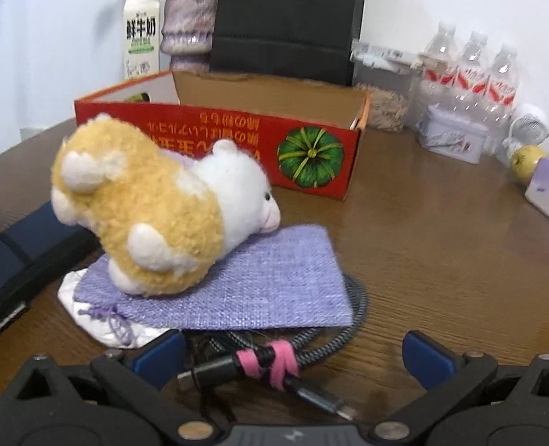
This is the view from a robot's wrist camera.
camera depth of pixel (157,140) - 0.32 m
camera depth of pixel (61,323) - 0.16 m
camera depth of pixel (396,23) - 0.52 m
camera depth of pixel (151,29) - 0.54 m
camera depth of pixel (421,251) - 0.25 m
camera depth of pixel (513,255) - 0.26 m
